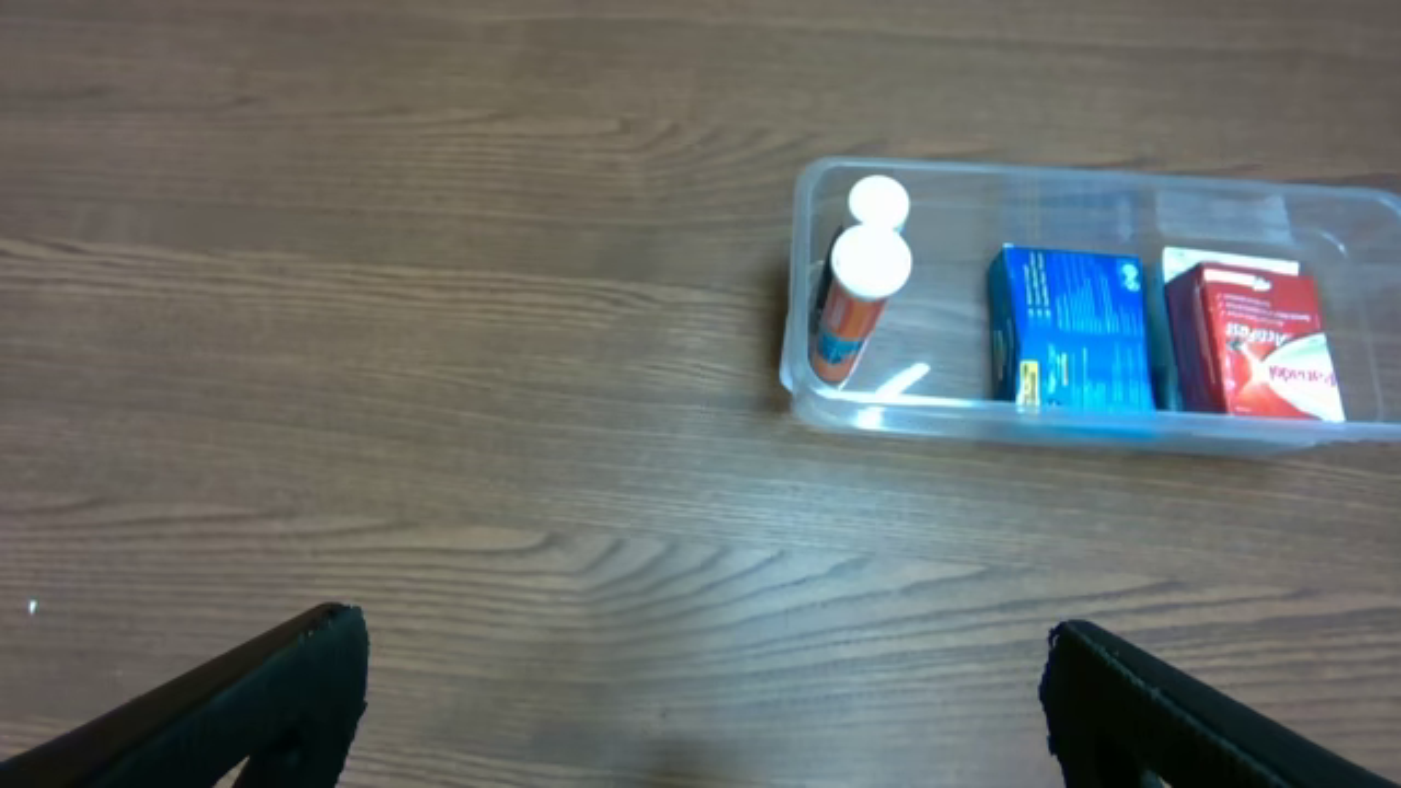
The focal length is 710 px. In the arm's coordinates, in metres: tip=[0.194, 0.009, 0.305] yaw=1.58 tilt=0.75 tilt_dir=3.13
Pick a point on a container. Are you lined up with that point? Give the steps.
Container: at (1297, 222)
Spot straight below the gripper: (689, 619)
Gap right in the picture ≈ 0.323 m
Gap up in the picture ≈ 0.205 m
Picture right, in the arm's axes = (cos(yaw), sin(yaw)) = (cos(1.58), sin(1.58)) = (-0.009, 1.000)
Picture up, in the arm's axes = (-sin(yaw), cos(yaw)) = (-1.000, -0.009)
Move = gap right · picture right + gap up · picture up = 0.323 · (-0.009, 1.000) + 0.205 · (-1.000, -0.009) = (-0.208, 0.321) m
Goal = tip + move = (0.194, 0.009) + (-0.208, 0.321) = (-0.014, 0.330) m
Length of the move = √((-0.208)² + 0.321²) = 0.382 m
Lined up (within 0.02 m)? 0.382 ≥ 0.02, so no
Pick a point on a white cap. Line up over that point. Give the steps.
White cap: at (872, 259)
Spot straight below the gripper: (689, 619)
Gap right in the picture ≈ 0.076 m
Gap up in the picture ≈ 0.149 m
Picture right, in the arm's axes = (cos(yaw), sin(yaw)) = (cos(1.58), sin(1.58)) = (-0.009, 1.000)
Picture up, in the arm's axes = (-sin(yaw), cos(yaw)) = (-1.000, -0.009)
Move = gap right · picture right + gap up · picture up = 0.076 · (-0.009, 1.000) + 0.149 · (-1.000, -0.009) = (-0.150, 0.075) m
Goal = tip + move = (0.194, 0.009) + (-0.150, 0.075) = (0.044, 0.084) m
Length of the move = √((-0.150)² + 0.075²) = 0.168 m
Lined up to begin with (within 0.02 m)? 0.168 ≥ 0.02, so no
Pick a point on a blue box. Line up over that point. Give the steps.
Blue box: at (1062, 294)
Spot straight below the gripper: (689, 619)
Gap right in the picture ≈ 0.217 m
Gap up in the picture ≈ 0.183 m
Picture right, in the arm's axes = (cos(yaw), sin(yaw)) = (cos(1.58), sin(1.58)) = (-0.009, 1.000)
Picture up, in the arm's axes = (-sin(yaw), cos(yaw)) = (-1.000, -0.009)
Move = gap right · picture right + gap up · picture up = 0.217 · (-0.009, 1.000) + 0.183 · (-1.000, -0.009) = (-0.185, 0.215) m
Goal = tip + move = (0.194, 0.009) + (-0.185, 0.215) = (0.009, 0.224) m
Length of the move = √((-0.185)² + 0.215²) = 0.284 m
Lined up to begin with (within 0.02 m)? 0.284 ≥ 0.02, so no
